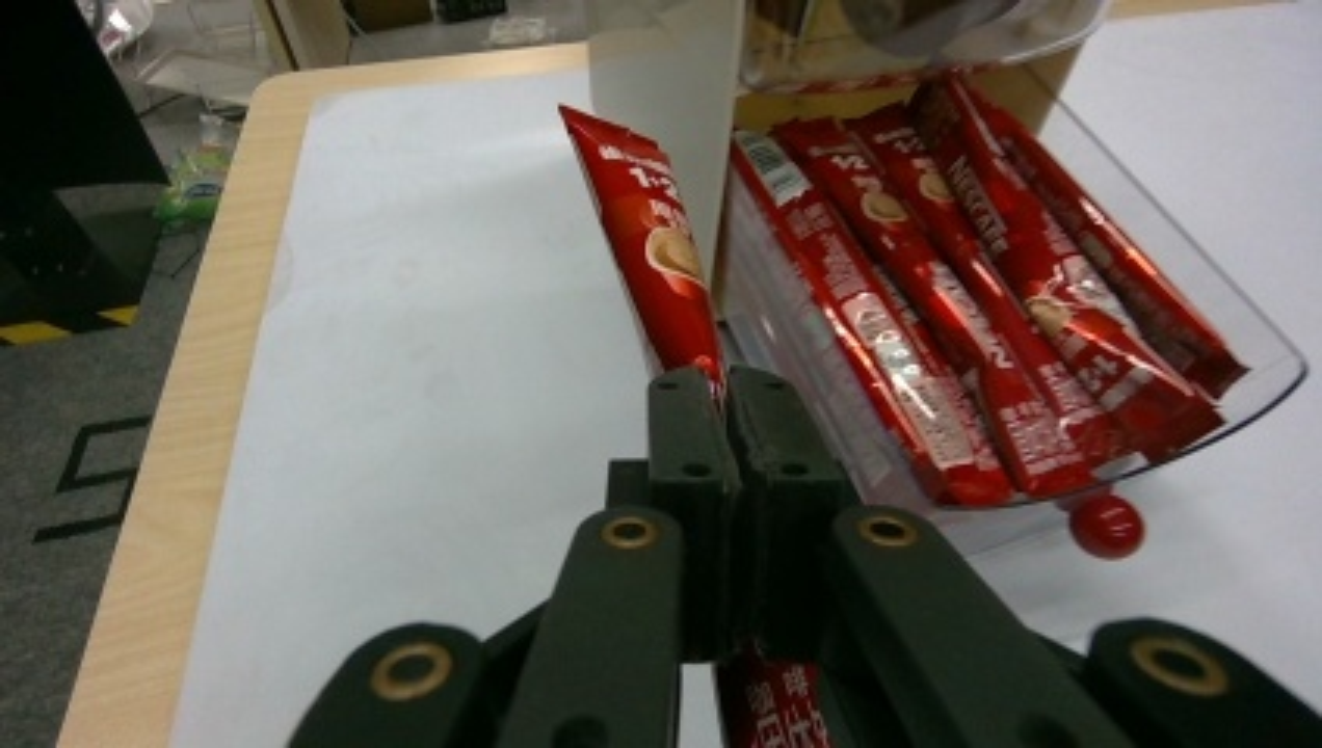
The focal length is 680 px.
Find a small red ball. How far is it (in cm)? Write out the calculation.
Location: (1105, 525)
Edge pixels: (1106, 490), (1106, 556)
Size in the image = 556 - 490 = 66 px
True size: about 1.7 cm
Depth = focal length * true size / size in the image = 680 * 1.7 / 66 = 17.5 cm
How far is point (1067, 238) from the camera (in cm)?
21.1
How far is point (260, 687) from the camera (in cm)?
18.1
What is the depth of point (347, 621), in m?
0.193
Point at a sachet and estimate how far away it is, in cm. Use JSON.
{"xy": [656, 260], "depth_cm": 13.0}
